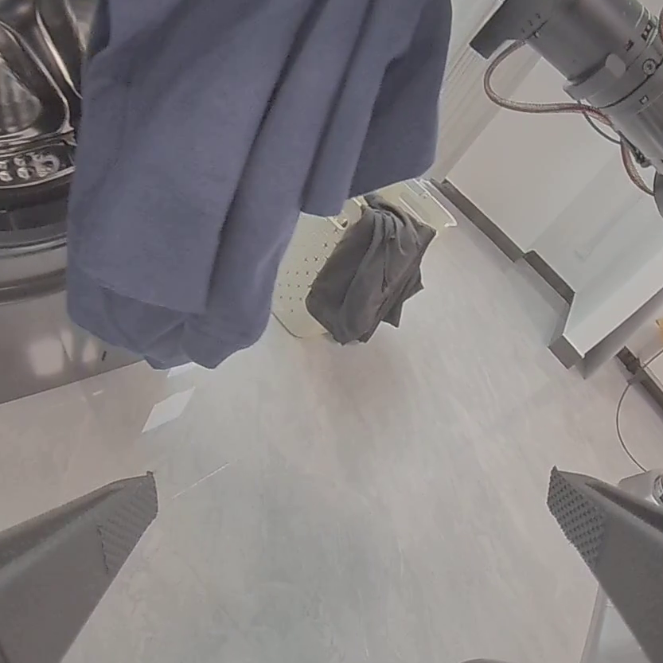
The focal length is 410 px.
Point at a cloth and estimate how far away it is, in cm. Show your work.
Position in the image: (362, 287)
Edges: (333, 338), (410, 217)
Span in pixels = √((410 − 333)² + (338 − 217)²) = 143 px
Physical span ≈ 26.8 cm
Depth = focal length × physical span ÷ span in pixels = 410 × 26.8 ÷ 143 = 76.8 cm
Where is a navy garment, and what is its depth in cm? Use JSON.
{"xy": [272, 33], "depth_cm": 17.0}
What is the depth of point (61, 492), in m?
0.43
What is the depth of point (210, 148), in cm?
18.3
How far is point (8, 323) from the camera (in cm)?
37.0
